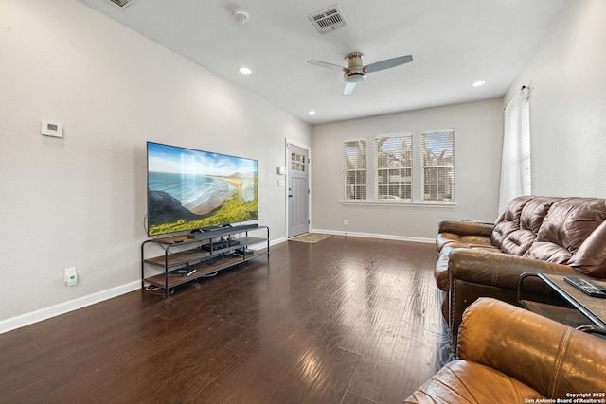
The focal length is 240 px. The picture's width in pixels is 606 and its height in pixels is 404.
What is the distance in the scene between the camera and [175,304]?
7.44ft

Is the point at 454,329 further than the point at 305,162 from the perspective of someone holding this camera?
No

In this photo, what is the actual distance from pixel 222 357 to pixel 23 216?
1.97 metres

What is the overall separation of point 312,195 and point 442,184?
295cm

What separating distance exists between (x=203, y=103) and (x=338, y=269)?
117 inches

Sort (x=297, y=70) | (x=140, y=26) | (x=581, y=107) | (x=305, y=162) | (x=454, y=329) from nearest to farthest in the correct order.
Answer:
(x=454, y=329) → (x=581, y=107) → (x=140, y=26) → (x=297, y=70) → (x=305, y=162)

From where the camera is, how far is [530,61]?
3062 mm

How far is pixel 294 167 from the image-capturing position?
18.3 ft

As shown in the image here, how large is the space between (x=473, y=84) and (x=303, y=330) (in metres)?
4.49

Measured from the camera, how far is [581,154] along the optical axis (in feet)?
6.82

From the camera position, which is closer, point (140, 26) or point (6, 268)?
point (6, 268)

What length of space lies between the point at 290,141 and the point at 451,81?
3.09 metres

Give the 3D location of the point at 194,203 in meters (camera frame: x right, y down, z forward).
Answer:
(-1.32, 0.02, 2.91)

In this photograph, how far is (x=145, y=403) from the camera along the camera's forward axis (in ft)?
3.92

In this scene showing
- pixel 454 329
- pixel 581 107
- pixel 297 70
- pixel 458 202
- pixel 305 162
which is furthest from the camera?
pixel 305 162

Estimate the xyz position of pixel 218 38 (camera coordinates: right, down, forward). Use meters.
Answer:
(-0.96, -1.85, 2.70)

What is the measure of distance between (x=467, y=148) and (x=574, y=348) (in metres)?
4.93

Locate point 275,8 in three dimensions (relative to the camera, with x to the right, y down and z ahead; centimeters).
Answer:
(-26, -182, 225)

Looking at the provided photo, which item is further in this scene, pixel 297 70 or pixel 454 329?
pixel 297 70

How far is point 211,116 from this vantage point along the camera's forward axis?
3.46 meters

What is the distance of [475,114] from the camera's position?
15.1 feet

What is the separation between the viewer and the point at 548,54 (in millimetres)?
2598

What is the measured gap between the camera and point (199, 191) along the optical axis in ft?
9.72
